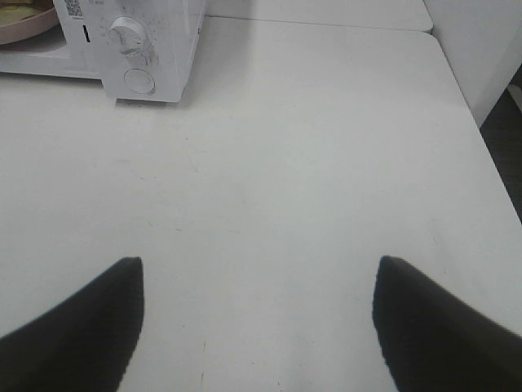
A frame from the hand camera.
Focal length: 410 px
1. How far ahead, along the approach direction, is the round button near (140, 82) from the gripper fingers? Tell me briefly.
That'd be 40.5 centimeters.
2. to point at the round button near (140, 82) how must the gripper move in left right and up down
Tell me briefly.
Adjust 13.6 centimeters left and 0.7 centimeters up.
